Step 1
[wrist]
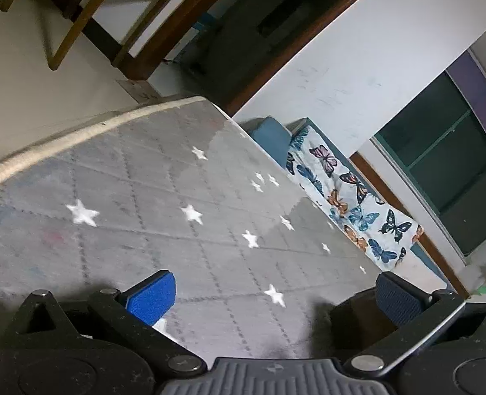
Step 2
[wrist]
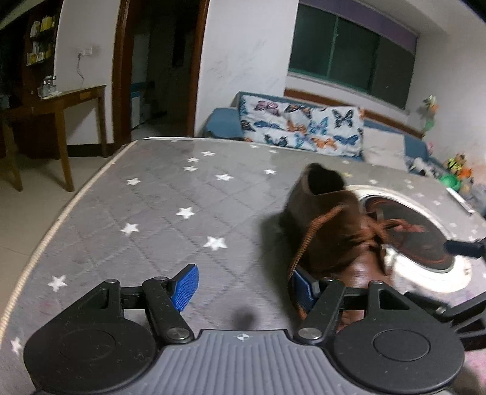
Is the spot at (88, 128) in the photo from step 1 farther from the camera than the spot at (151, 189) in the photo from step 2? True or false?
False
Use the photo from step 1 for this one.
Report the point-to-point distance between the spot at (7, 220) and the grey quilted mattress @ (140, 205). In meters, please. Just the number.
0.12
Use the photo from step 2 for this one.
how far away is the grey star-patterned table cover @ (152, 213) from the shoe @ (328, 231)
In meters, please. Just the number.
0.22
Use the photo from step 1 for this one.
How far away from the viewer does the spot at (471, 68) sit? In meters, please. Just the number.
2.21
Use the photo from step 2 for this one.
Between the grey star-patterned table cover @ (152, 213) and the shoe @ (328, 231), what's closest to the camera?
shoe
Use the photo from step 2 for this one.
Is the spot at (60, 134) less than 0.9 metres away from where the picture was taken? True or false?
False
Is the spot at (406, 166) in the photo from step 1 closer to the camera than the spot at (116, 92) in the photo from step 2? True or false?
False
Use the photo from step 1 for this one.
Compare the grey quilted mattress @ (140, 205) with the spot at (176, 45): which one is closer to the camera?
grey quilted mattress @ (140, 205)
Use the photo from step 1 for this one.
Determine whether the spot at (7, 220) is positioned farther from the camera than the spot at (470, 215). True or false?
False
